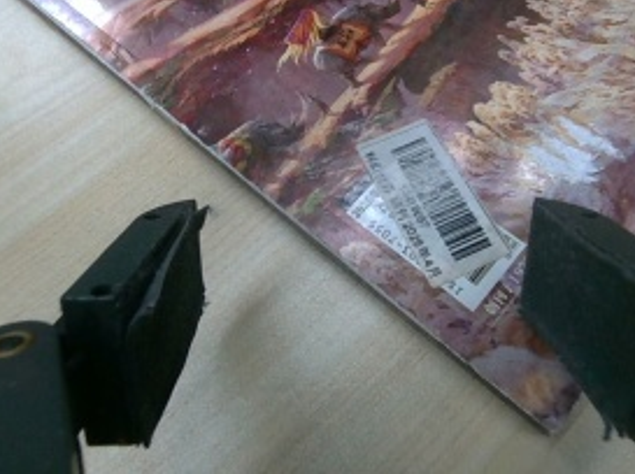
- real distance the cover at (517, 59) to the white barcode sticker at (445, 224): 2 inches.
